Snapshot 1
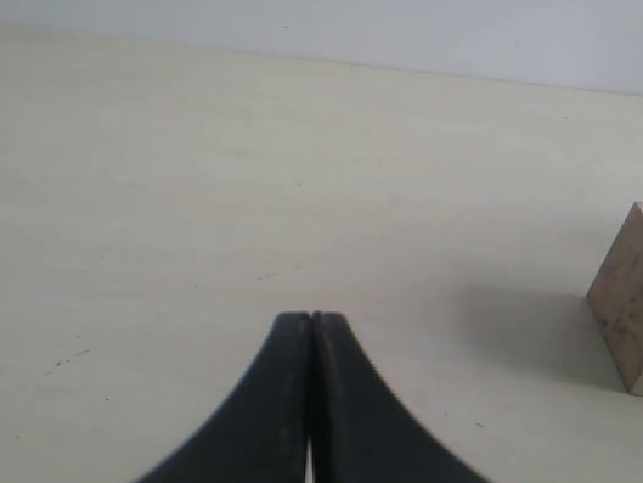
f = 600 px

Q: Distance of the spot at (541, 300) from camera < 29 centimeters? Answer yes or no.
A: No.
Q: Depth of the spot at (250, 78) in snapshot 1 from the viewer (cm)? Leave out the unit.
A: 60.2
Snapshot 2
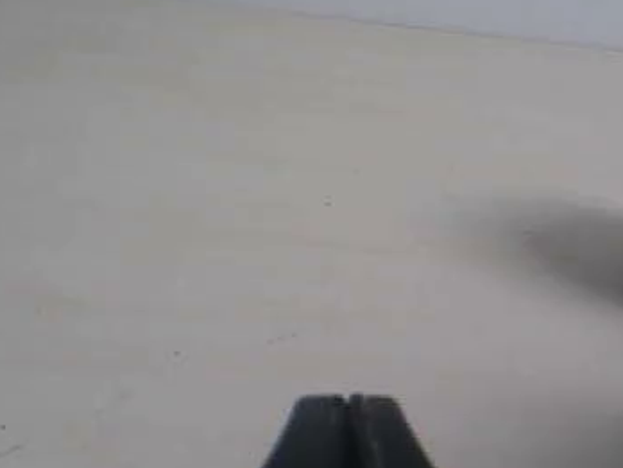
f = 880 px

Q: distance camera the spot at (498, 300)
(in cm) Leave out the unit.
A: 40.9
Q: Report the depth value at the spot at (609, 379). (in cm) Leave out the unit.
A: 37.1
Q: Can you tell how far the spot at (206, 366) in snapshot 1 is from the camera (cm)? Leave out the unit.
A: 32.2
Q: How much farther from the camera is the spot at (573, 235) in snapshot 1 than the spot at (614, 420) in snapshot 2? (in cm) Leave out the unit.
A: 9.0
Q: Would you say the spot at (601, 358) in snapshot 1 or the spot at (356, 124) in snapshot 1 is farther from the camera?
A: spot at (356, 124) in snapshot 1
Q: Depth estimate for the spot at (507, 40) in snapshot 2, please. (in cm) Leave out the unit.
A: 65.3
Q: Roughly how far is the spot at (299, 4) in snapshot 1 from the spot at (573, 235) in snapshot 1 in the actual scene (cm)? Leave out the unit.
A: 36.6
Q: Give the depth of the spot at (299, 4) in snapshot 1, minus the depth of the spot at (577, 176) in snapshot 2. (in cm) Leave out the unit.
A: 11.3
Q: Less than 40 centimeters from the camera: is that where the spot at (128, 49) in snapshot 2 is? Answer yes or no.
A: No.
